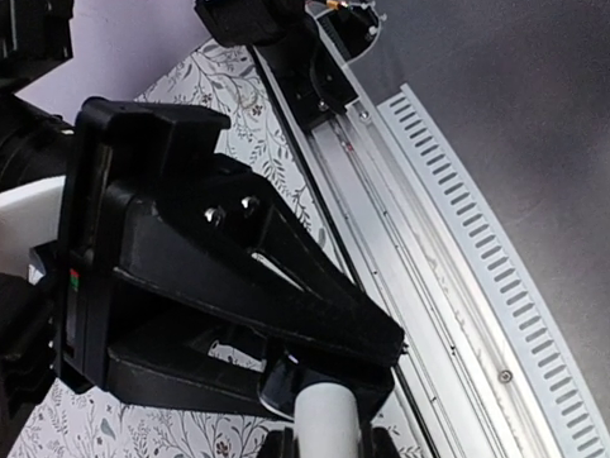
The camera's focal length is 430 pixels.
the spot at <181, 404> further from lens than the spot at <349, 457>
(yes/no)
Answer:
yes
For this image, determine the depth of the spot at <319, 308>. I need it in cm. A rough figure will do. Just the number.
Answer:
11
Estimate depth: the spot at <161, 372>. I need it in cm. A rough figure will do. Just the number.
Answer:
12
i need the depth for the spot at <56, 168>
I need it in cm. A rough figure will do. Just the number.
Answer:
13
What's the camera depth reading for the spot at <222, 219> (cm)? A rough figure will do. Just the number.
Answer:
13
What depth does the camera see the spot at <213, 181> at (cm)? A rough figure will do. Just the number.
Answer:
14
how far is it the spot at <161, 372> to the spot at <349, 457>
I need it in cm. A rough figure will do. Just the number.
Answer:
6
